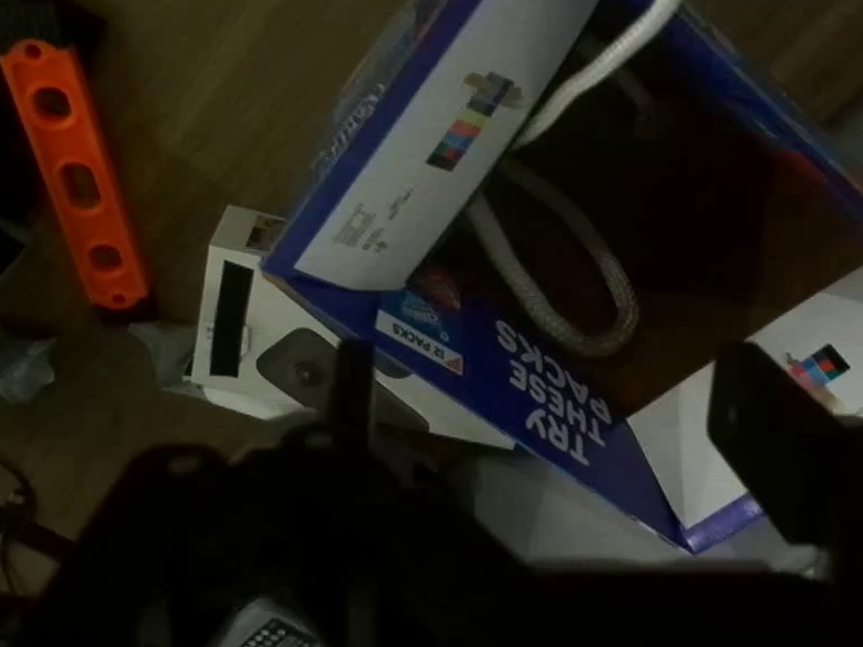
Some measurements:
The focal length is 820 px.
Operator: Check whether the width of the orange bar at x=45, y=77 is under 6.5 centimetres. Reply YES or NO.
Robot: YES
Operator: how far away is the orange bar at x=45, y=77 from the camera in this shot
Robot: 48.4 centimetres
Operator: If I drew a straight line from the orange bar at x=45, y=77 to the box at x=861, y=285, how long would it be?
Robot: 45.2 centimetres
